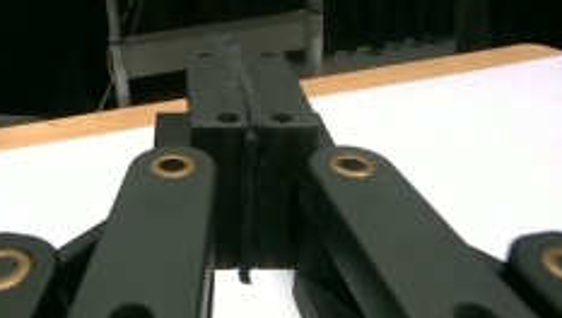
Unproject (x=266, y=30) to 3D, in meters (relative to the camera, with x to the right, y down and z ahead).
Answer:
(-0.060, -0.507, 2.045)

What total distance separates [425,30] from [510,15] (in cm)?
128.4

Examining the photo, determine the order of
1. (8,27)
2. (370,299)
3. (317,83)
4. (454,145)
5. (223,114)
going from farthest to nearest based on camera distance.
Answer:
(8,27) > (317,83) > (454,145) > (223,114) > (370,299)

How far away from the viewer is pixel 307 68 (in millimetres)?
2151

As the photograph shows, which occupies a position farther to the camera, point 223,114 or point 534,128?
point 534,128

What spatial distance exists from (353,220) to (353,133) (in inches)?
16.88

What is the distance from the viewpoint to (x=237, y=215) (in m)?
0.094

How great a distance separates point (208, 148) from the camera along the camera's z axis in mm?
88

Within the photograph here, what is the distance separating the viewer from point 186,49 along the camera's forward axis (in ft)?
6.367

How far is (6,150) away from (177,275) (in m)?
0.478

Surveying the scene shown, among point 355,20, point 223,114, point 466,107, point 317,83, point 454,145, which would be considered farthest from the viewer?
point 355,20

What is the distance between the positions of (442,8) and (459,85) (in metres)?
2.396

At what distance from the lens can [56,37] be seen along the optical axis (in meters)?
1.913

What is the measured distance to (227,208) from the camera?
0.303 ft

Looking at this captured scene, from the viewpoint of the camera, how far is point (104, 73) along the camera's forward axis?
203.5 cm

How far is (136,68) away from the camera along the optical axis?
6.316 feet

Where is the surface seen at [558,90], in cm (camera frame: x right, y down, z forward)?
(28.2, -7.3, 58.8)

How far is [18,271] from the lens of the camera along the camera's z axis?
5.7 centimetres

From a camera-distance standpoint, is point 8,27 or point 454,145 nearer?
point 454,145

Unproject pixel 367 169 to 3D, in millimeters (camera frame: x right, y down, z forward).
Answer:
(12, 1, 81)

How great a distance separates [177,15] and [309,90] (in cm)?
177.3

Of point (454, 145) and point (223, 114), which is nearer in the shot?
point (223, 114)
